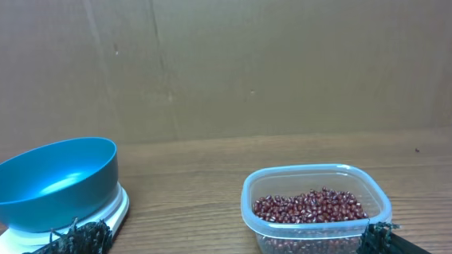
### Suppose you drive the end effector forward by 20 inches. Would you still come up short of the white scale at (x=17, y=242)?
No.

### Lateral shift needed to align the end effector with the white scale?
Left by 11.1 inches.

### Which direction, up or down in its own view, must the hand go to point right at the white scale?
Down.

